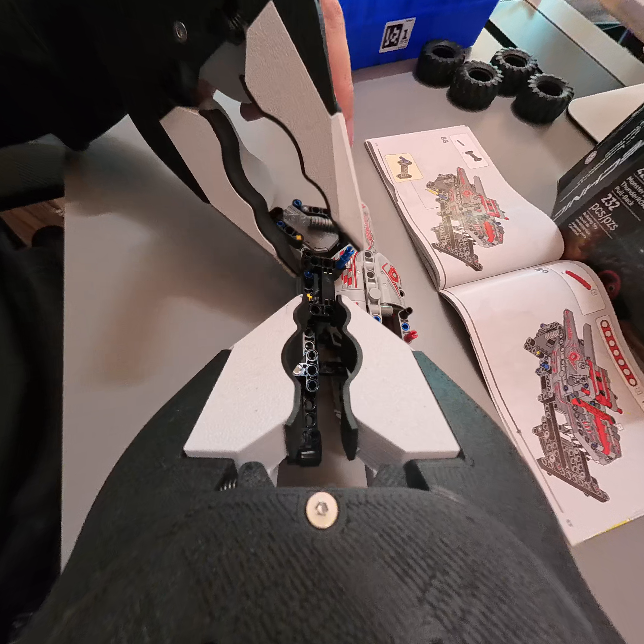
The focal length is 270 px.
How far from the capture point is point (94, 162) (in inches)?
11.02

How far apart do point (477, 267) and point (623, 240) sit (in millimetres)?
101

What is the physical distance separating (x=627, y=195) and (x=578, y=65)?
0.35 metres

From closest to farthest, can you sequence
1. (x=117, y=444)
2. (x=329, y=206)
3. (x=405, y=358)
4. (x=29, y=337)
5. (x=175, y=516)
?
(x=175, y=516) < (x=405, y=358) < (x=329, y=206) < (x=117, y=444) < (x=29, y=337)

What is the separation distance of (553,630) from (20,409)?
29.7 centimetres

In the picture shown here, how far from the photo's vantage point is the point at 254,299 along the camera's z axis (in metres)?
0.23

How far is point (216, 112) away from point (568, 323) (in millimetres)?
287

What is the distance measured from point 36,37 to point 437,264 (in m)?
0.32

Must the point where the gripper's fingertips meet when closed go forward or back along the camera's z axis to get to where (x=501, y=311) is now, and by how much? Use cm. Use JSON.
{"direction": "forward", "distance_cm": 6.6}

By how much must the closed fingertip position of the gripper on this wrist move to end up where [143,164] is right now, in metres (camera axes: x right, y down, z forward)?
(-0.186, -0.150, 0.129)

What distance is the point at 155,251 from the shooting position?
0.801 ft

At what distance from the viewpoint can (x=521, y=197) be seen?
0.28 m

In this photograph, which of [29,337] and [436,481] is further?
[29,337]

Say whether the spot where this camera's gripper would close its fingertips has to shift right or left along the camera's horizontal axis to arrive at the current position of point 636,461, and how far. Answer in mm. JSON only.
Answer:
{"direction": "right", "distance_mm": 226}

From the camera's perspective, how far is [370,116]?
0.32 m

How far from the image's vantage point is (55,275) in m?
0.25

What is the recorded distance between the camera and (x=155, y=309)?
0.734 feet

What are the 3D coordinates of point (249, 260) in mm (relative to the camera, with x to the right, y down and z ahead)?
(-66, -56, 244)

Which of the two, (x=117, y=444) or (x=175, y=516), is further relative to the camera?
(x=117, y=444)

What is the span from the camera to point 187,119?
128mm

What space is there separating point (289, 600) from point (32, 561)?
0.929 ft

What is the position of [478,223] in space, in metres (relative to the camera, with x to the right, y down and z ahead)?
(0.148, -0.093, 0.256)

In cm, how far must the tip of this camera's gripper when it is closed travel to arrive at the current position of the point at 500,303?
16.2

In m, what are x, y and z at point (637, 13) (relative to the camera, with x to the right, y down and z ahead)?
(0.276, -0.270, 0.236)

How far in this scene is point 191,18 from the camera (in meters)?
0.10

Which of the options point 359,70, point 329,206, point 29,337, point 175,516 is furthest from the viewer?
point 359,70

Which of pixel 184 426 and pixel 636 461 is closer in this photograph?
pixel 184 426
